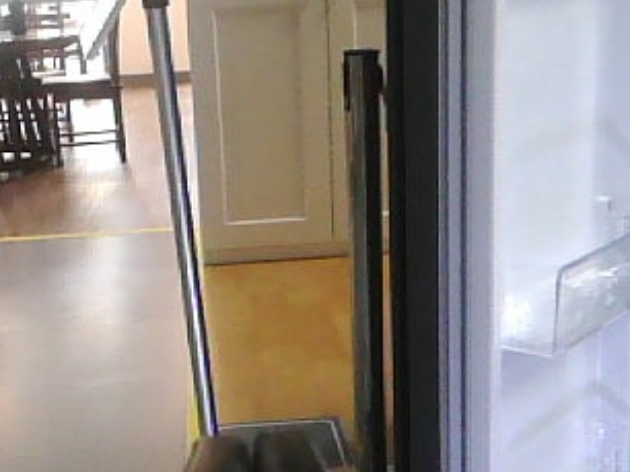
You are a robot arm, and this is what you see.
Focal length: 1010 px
Say the depth of point column 591, row 36. 1.05m
Depth-wise, how much farther is point column 309, row 310 than point column 103, row 456? 0.93m
How far is it from point column 307, row 112 over to point column 103, row 456? 1.71m
How far is point column 120, row 332 from where the picture was taken? 2.99m
From the camera's viewpoint, is point column 526, row 444 closer in than point column 338, row 423? Return a boolean. true
How far from the camera would you say point column 307, row 112 is? 3.59m
Please compute the straight-line distance between point column 338, row 423 and point column 120, row 332. 0.92m
